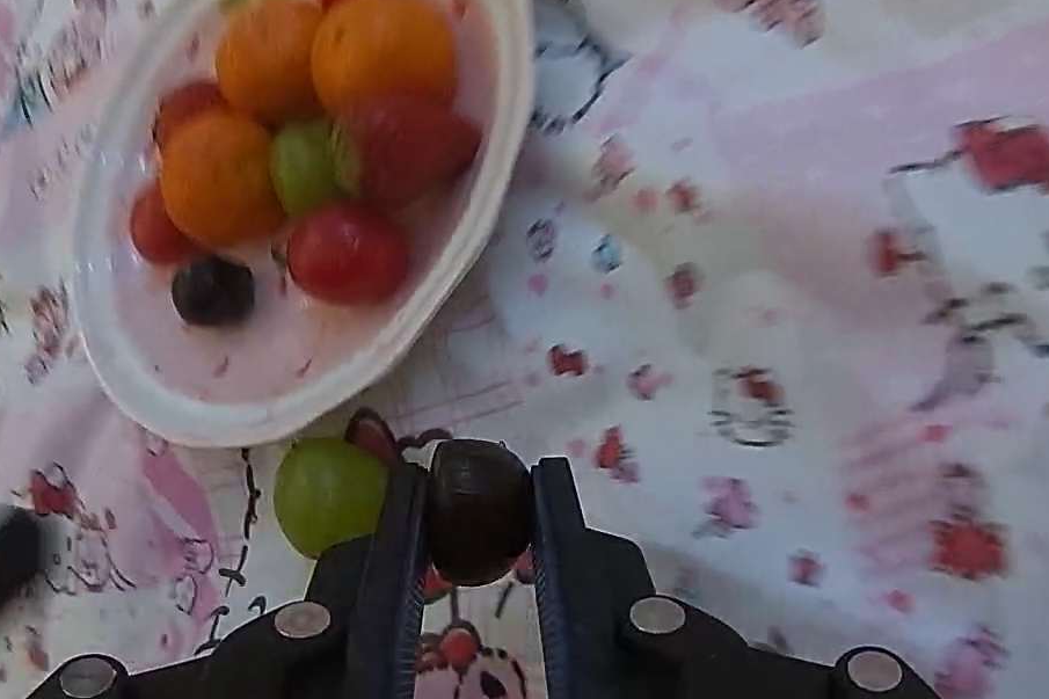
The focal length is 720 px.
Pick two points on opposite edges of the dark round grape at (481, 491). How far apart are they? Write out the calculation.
Real size ≈ 2.5 cm
Edge pixels: (476, 585), (484, 440)
Apparent size = √((484 − 476)² + (585 − 440)²) = 145 px
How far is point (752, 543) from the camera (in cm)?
13.0
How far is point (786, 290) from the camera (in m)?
0.134
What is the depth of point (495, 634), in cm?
15.3
